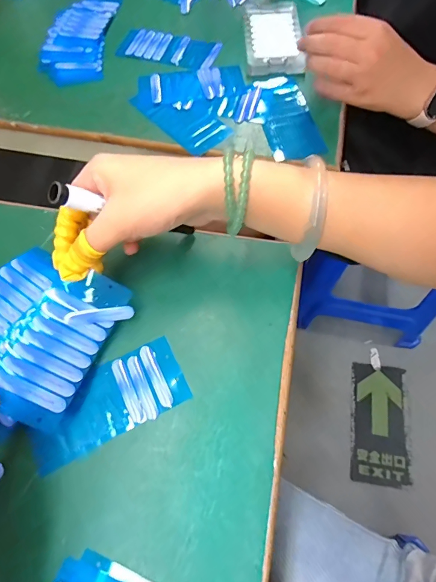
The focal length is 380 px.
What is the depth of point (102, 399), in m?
0.286
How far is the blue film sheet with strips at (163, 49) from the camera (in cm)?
46.1
